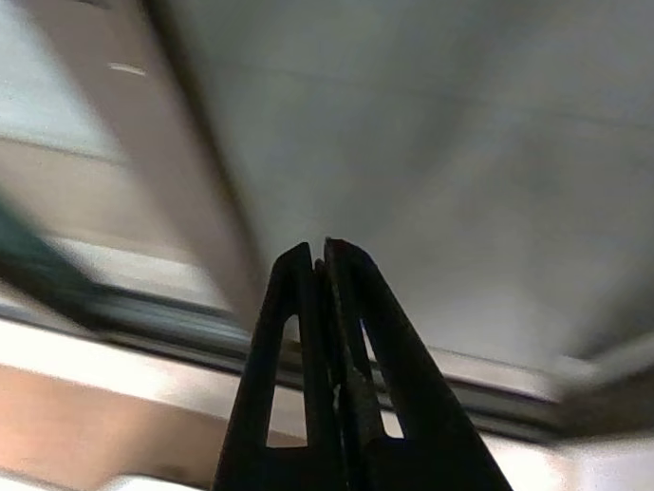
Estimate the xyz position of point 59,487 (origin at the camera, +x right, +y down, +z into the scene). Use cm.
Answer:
(-54.4, 49.0, 116.2)

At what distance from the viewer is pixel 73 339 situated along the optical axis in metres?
1.268

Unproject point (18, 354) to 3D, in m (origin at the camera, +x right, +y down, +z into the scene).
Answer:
(-0.682, 0.240, 1.273)

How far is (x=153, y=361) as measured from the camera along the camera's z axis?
124.3cm

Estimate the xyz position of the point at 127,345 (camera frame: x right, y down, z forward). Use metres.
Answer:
(-0.427, 0.212, 1.254)

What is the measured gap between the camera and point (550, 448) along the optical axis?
42.40 inches

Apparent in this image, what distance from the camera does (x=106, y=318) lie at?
119.7 cm

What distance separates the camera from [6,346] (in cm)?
127.7

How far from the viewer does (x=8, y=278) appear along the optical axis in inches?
35.44

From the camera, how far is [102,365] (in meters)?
1.246

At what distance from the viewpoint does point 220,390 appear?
1.208m

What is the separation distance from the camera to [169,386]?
1.233 m
